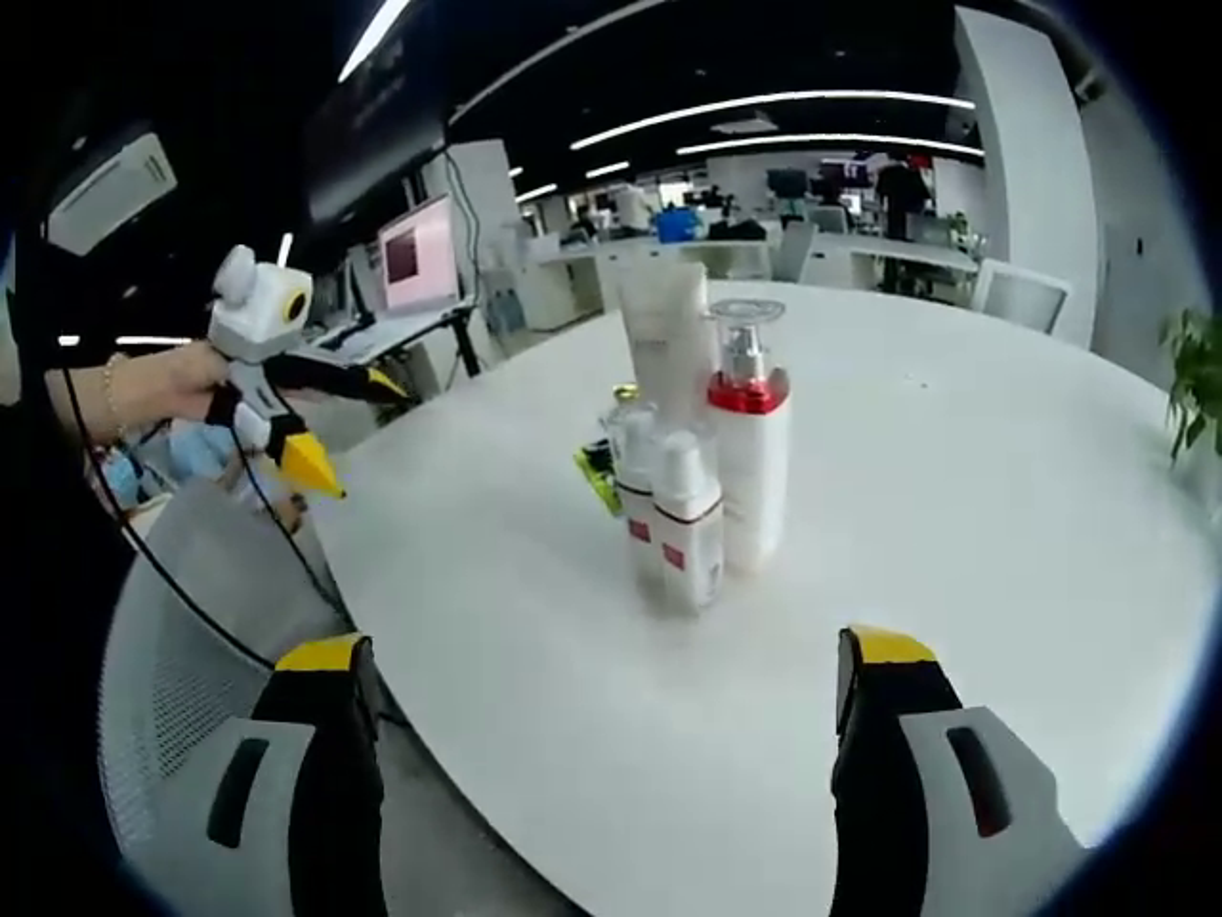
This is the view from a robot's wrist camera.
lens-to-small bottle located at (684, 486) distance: 0.184 metres
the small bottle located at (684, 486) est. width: 0.032 metres
